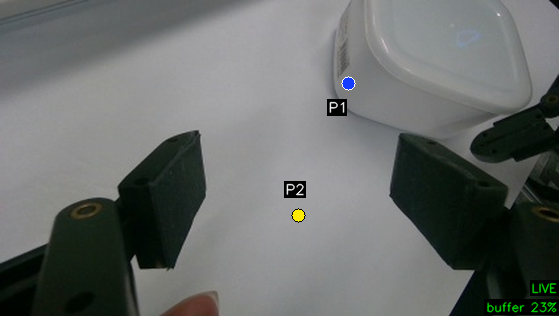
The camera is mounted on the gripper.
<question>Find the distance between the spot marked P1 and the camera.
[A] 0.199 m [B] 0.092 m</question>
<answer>[A]</answer>
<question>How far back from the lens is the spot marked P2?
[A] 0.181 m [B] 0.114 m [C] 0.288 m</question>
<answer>[A]</answer>
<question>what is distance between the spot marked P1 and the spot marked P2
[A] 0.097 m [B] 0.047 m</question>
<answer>[A]</answer>
